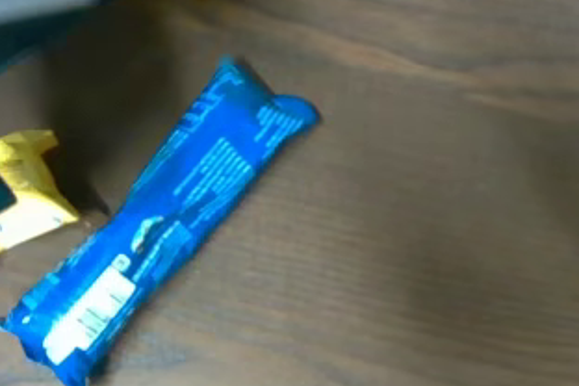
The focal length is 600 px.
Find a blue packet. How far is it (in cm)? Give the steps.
Location: (73, 310)
Endpoints: (30, 359), (263, 85)
Apparent size = √((263 - 30)² + (359 - 85)²) = 360 px
Physical size ≈ 17.3 cm
Depth = focal length × physical size / apparent size = 600 × 17.3 / 360 = 28.8 cm
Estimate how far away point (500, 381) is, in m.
0.316
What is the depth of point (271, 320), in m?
0.312
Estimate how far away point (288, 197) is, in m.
0.327
